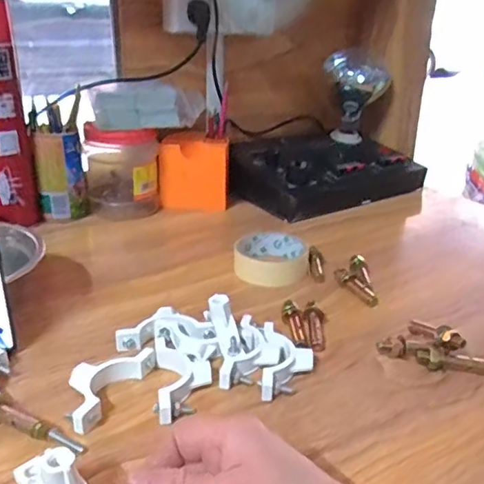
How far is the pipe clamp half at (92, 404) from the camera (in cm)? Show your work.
Opposite edges: (73, 429), (154, 349)
True size ≈ 8.8 cm
Apparent size = √((154 - 73)² + (429 - 349)²) = 114 px
Focal length ≈ 540 px
Distance = focal length · true size / apparent size = 540 · 8.8 / 114 = 41.7 cm
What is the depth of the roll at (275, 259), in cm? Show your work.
Opposite edges: (233, 259), (308, 259)
True size ≈ 8.7 cm
Apparent size = 308 - 233 = 75 px
Distance = focal length · true size / apparent size = 540 · 8.7 / 75 = 62.6 cm
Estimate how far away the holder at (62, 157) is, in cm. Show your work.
Opposite edges: (55, 104), (63, 220)
True size ≈ 15.6 cm
Apparent size = √((63 - 55)² + (220 - 104)²) = 116 px
Distance = focal length · true size / apparent size = 540 · 15.6 / 116 = 72.6 cm
